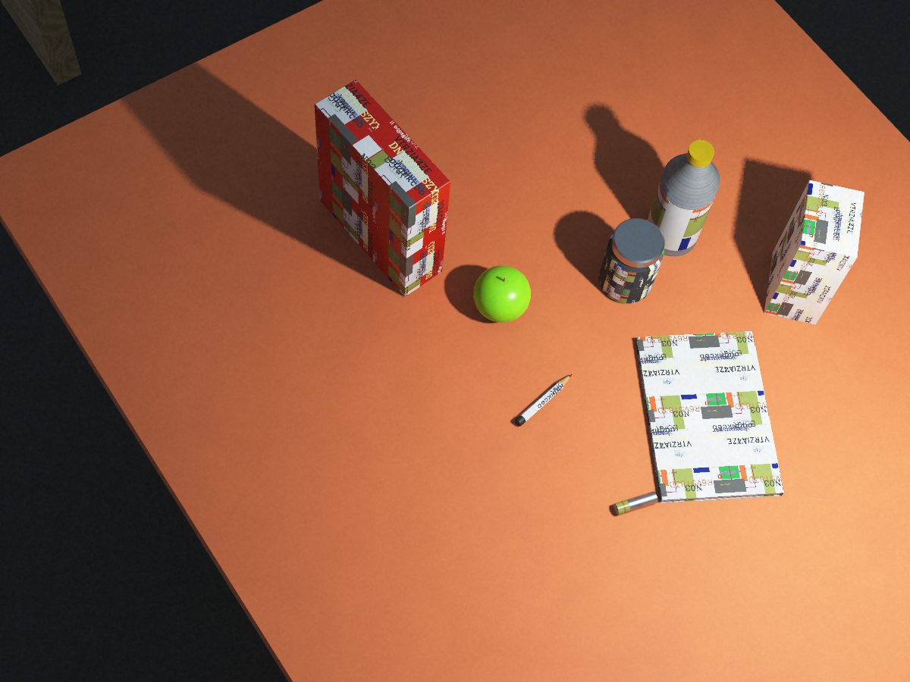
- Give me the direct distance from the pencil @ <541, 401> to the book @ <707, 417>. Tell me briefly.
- Close to 0.20 m.
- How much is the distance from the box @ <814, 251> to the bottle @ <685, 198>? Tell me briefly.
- Approximately 0.17 m.
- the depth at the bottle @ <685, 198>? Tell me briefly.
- Depth: 1.70 m.
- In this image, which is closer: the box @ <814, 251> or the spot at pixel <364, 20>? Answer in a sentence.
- The box @ <814, 251> is closer.
